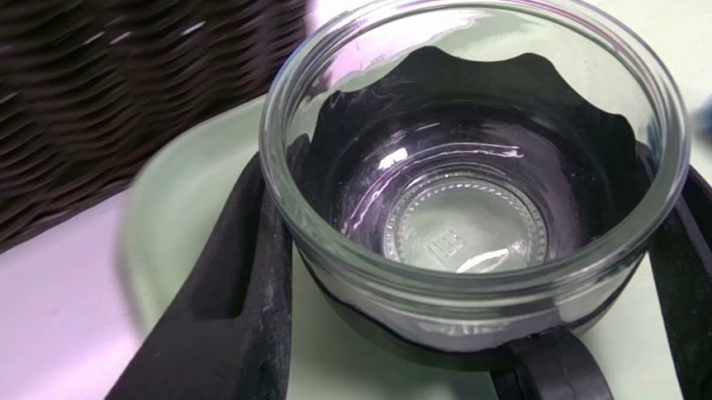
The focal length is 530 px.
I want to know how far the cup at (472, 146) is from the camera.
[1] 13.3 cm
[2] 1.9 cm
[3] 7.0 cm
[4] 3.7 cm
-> 1
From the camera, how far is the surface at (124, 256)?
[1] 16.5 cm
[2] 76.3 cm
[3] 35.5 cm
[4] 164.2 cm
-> 1
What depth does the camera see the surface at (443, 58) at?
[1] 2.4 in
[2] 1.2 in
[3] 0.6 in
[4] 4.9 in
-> 4
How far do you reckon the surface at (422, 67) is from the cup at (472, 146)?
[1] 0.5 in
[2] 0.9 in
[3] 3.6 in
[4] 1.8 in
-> 2
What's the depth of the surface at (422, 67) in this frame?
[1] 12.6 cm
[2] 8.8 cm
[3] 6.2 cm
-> 1
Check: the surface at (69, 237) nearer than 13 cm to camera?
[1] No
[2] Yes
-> 1
